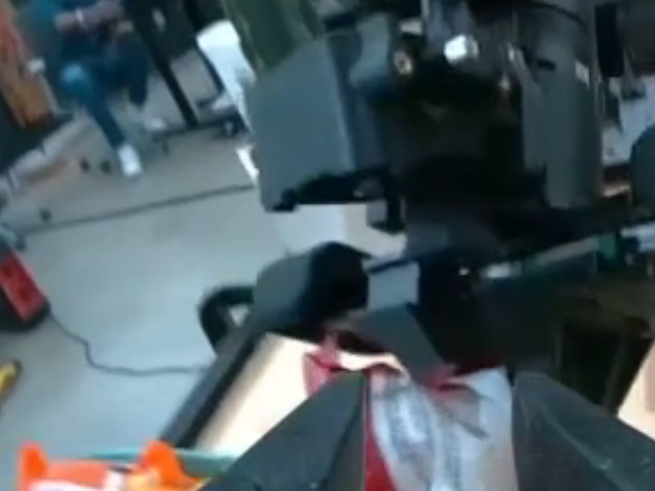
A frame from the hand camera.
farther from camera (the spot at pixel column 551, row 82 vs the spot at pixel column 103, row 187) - the spot at pixel column 103, row 187
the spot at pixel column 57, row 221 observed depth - 438.1 cm
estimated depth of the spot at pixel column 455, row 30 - 17.1 cm
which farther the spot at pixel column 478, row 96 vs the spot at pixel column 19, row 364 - the spot at pixel column 19, row 364
